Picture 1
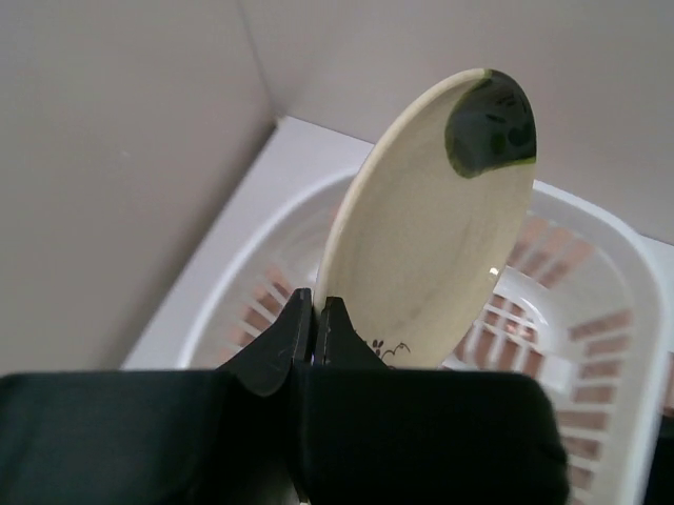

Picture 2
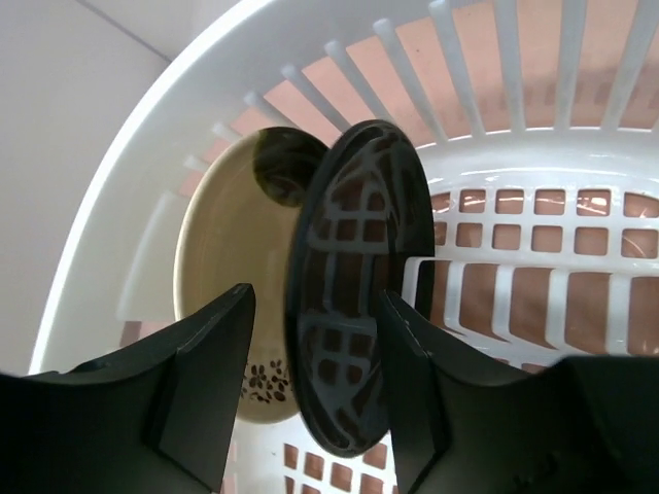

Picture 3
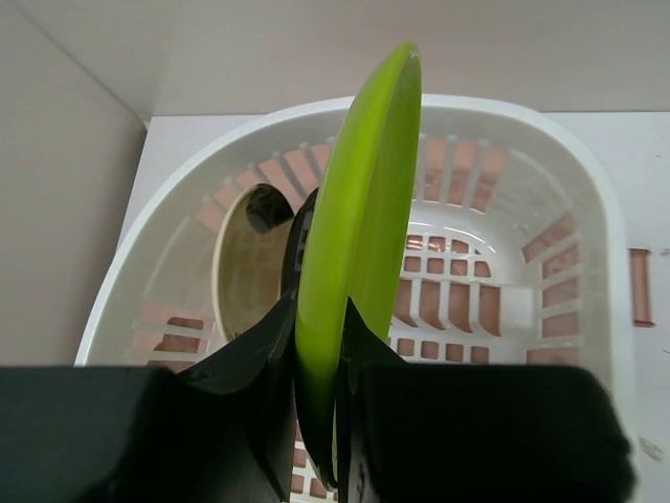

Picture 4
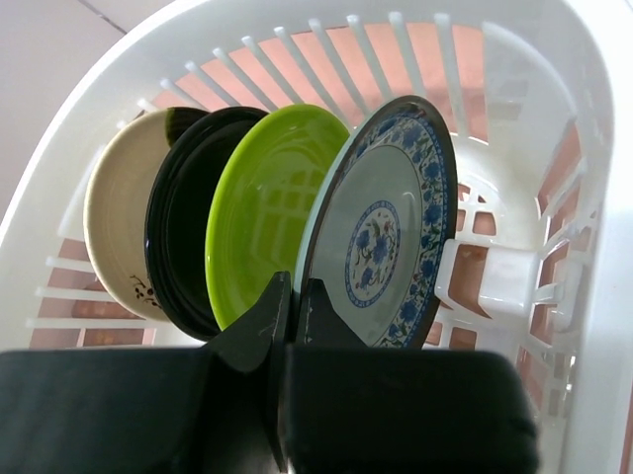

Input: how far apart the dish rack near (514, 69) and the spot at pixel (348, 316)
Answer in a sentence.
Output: The spot at pixel (348, 316) lies at a distance from the dish rack near (514, 69) of about 0.128 m.
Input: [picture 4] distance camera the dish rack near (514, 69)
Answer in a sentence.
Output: Judging by eye, the dish rack near (514, 69) is 0.162 m from the camera.
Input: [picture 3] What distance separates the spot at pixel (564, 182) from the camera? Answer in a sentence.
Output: From the lens, the spot at pixel (564, 182) is about 0.259 m away.
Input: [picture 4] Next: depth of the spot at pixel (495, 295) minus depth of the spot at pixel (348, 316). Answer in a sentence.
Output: Along the depth axis, the spot at pixel (495, 295) lies beyond the spot at pixel (348, 316) by 0.031 m.
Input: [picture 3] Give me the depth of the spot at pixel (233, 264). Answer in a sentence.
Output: The spot at pixel (233, 264) lies at roughly 0.303 m from the camera.
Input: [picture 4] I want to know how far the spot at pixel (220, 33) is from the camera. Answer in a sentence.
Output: Measured from the camera, the spot at pixel (220, 33) is 0.217 m away.
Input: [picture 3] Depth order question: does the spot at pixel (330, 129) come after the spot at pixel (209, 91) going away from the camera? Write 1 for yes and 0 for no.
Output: 0
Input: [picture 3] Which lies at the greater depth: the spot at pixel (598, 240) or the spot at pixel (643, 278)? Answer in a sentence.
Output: Between the spot at pixel (643, 278) and the spot at pixel (598, 240), the one that lies farther from the camera is the spot at pixel (643, 278).
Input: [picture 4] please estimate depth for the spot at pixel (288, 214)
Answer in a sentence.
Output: The spot at pixel (288, 214) lies at roughly 0.214 m from the camera.
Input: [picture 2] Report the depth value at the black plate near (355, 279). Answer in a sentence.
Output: Looking through the camera, the black plate near (355, 279) is about 0.170 m away.
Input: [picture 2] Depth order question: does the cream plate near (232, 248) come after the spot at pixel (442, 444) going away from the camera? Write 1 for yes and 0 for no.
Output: 1
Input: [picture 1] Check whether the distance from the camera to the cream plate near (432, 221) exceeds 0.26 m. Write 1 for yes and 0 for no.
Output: 0
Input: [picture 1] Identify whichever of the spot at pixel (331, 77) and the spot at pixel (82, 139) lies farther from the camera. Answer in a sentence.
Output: Of the pair the spot at pixel (331, 77) and the spot at pixel (82, 139), the one farther out is the spot at pixel (331, 77).
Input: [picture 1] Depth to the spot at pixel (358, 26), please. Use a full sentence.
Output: The camera's distance to the spot at pixel (358, 26) comes out to 0.422 m.
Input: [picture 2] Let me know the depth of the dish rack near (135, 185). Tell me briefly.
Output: The depth of the dish rack near (135, 185) is 0.188 m.
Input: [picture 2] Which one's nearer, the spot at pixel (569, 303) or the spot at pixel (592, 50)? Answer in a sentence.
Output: Comparing how far the spot at pixel (569, 303) and the spot at pixel (592, 50) are from the camera, the nearer is the spot at pixel (592, 50).
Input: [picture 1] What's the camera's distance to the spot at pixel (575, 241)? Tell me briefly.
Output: The depth of the spot at pixel (575, 241) is 0.363 m.
